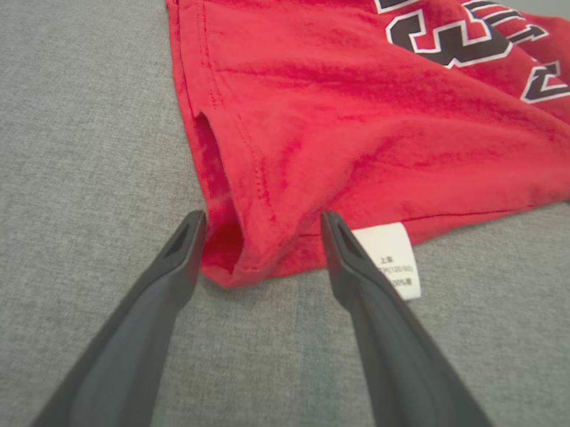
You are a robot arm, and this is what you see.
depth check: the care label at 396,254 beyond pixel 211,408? Yes.
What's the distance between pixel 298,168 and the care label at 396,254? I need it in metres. 0.055 metres.
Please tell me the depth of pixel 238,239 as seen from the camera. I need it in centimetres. 11.7 centimetres.
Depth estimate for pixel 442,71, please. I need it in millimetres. 179 millimetres.
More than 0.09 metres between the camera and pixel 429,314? Yes.
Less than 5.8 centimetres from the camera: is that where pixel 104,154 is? No.
